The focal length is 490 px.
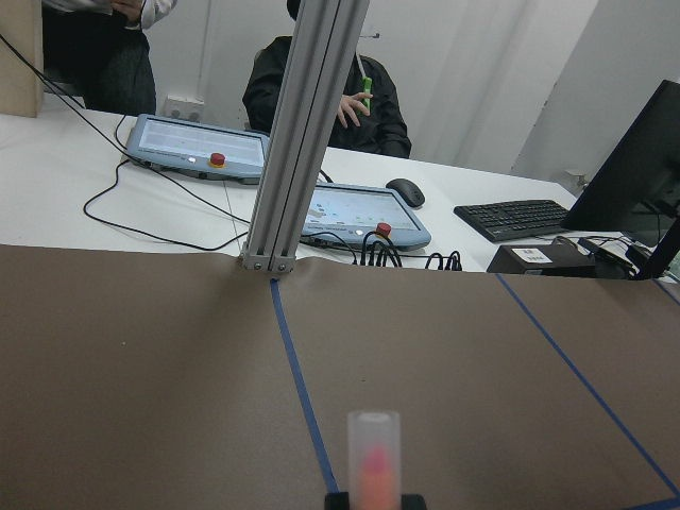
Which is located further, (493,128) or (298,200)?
(493,128)

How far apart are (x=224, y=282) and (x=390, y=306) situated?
22.3cm

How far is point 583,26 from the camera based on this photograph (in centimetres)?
201.0

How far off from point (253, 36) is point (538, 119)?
4.486 ft

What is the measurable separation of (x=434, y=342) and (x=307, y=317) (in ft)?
0.550

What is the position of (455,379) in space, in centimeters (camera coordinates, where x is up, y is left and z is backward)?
(-14.7, -13.8, -59.0)

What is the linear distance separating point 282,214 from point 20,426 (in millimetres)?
338

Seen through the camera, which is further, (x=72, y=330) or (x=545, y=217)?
(x=545, y=217)

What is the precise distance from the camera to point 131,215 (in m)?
0.857

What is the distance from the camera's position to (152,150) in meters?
1.004

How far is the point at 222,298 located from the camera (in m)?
0.588

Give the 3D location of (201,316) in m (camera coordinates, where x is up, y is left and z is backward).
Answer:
(-0.066, 0.156, -0.554)

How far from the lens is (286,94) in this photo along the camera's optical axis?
51.8cm

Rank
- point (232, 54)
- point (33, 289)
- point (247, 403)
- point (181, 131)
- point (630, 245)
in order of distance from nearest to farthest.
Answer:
point (247, 403)
point (33, 289)
point (181, 131)
point (630, 245)
point (232, 54)

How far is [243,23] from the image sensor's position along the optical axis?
2271mm

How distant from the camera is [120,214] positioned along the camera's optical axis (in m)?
0.851

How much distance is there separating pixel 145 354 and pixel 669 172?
41.60 inches

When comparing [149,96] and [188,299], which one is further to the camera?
[149,96]

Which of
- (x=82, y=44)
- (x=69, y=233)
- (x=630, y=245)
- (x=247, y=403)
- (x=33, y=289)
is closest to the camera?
(x=247, y=403)

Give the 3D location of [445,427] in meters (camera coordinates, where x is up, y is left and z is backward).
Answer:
(-0.181, -0.112, -0.524)

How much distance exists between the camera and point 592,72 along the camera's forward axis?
2154 mm

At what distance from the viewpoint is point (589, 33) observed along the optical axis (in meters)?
2.041

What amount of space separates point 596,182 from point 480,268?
10.86 inches
